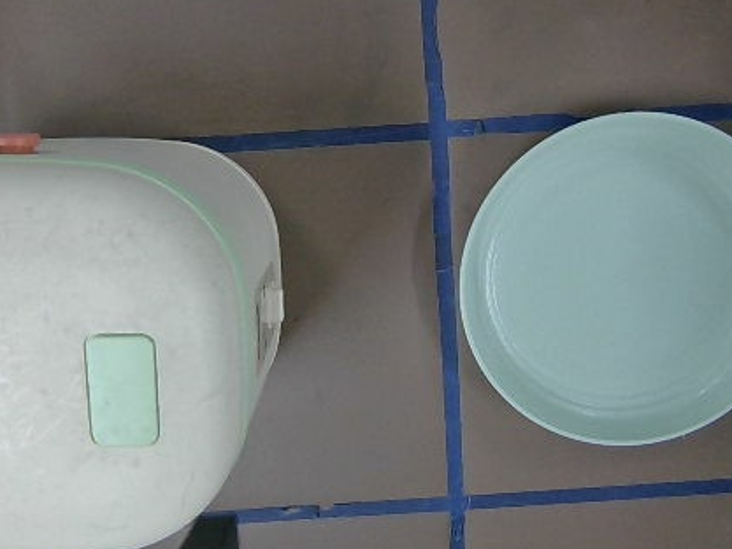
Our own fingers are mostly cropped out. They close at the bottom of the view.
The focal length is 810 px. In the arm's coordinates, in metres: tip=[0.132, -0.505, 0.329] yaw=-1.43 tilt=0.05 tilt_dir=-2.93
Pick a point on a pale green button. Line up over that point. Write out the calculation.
Pale green button: at (120, 356)
Going straight down, the gripper lands at: (441, 249)
Error right in the image ≈ -0.125 m
Error up in the image ≈ -0.007 m
Image right, in the arm's axes = (cos(yaw), sin(yaw)) = (cos(-1.43), sin(-1.43)) = (0.140, -0.990)
Image up, in the arm's axes = (-sin(yaw), cos(yaw)) = (0.990, 0.140)
Move = error right × image right + error up × image up = -0.125 × (0.140, -0.990) + (-0.007) × (0.990, 0.140) = (-0.024, 0.123) m
Goal = tip + move = (0.132, -0.505) + (-0.024, 0.123) = (0.108, -0.382) m
Length of the move = √((-0.024)² + 0.123²) = 0.125 m
Lined up to begin with (within 0.02 m)? 0.125 ≥ 0.02, so no
